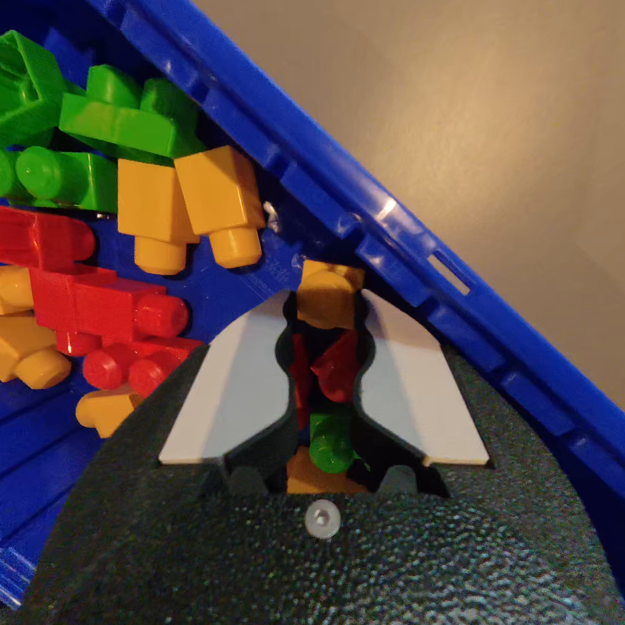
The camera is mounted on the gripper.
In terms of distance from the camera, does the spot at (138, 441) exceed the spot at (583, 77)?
no

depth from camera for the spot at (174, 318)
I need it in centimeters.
19.0 centimeters

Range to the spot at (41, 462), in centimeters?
20.1 centimeters

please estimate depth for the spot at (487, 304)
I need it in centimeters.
8.0 centimeters

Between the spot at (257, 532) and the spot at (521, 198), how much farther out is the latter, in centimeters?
11.1 centimeters

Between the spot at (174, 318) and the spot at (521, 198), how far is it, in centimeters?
21.4 centimeters

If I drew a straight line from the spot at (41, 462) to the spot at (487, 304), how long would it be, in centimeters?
27.7 centimeters

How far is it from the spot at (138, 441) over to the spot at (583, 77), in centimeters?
23.6 centimeters

